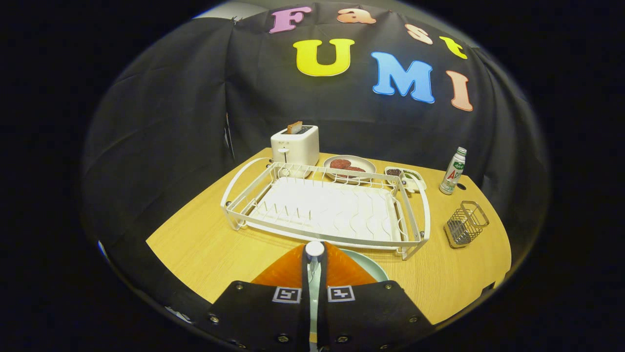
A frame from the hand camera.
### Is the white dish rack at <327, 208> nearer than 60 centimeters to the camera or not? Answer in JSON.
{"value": true}

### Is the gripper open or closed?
Closed or nearly closed

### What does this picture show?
A fisheye view from a gripper facing a wooden table with a white dish rack, a toaster, plates, a bottle and a wire basket, in front of a black curtain with colorful letters.

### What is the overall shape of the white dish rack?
Rectangular

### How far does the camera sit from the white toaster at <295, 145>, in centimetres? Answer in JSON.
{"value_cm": 47}

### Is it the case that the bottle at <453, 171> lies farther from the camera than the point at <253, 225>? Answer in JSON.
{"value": true}

